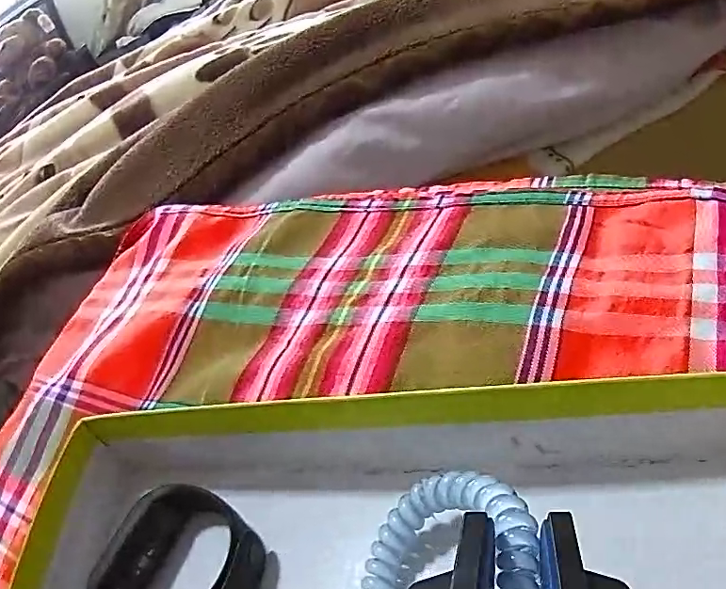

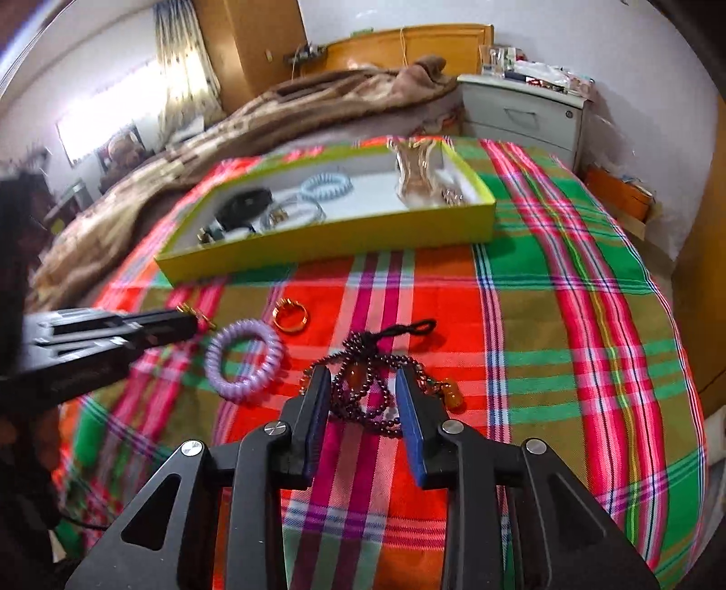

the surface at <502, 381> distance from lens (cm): 12.2
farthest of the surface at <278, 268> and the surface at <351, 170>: surface at <351, 170>
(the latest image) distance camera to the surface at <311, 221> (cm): 23.2
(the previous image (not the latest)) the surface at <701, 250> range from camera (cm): 17.6
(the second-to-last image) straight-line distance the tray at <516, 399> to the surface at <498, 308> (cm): 6.1
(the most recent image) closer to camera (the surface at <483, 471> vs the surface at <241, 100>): surface at <483, 471>
